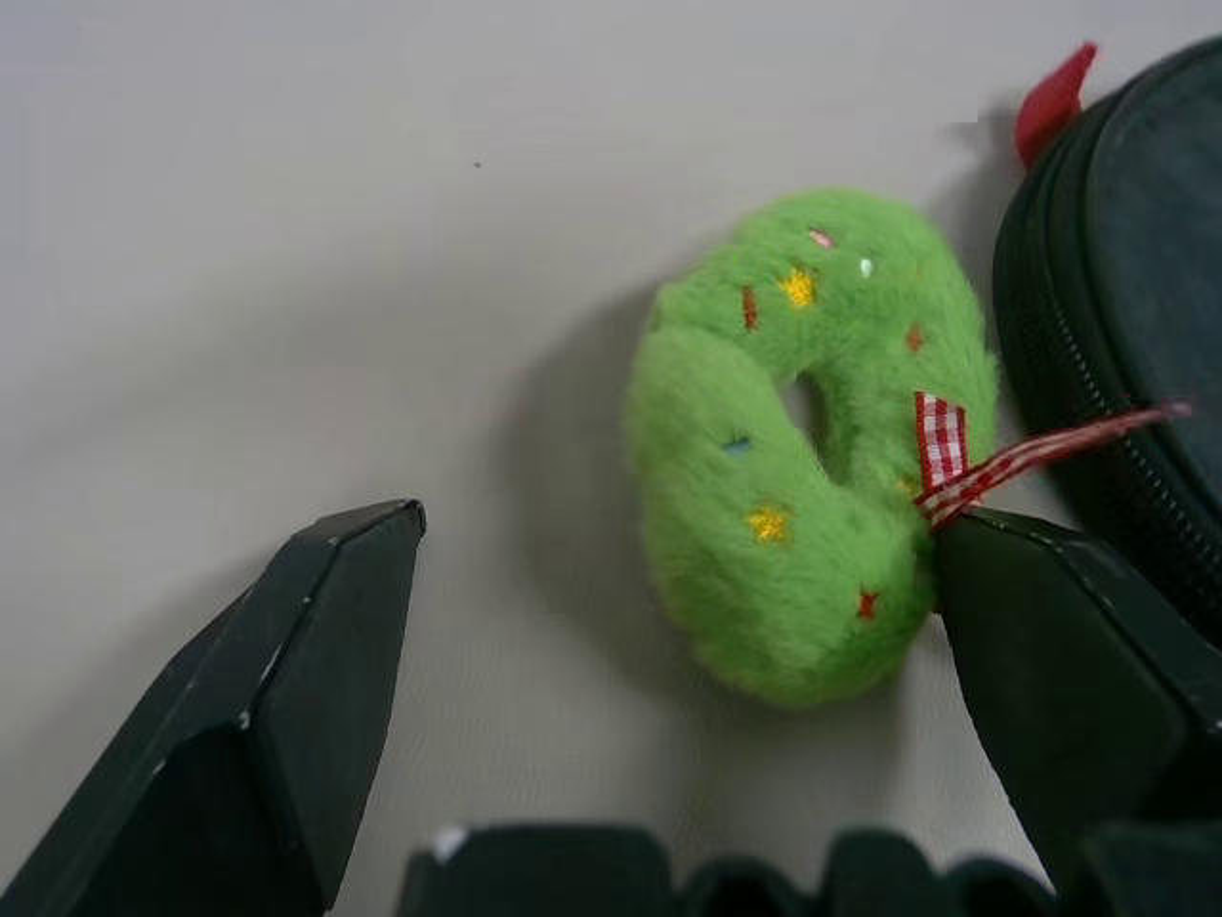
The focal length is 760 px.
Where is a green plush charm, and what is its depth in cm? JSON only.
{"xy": [787, 553], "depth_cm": 9.2}
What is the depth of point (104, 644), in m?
0.098
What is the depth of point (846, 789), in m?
0.099
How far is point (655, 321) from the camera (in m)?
0.108
